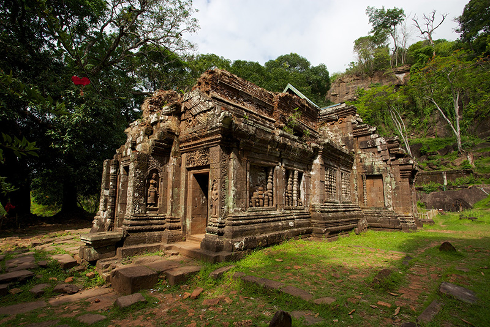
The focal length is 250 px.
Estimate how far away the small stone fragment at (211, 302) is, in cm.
391.9
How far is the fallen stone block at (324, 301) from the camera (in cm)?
352.5
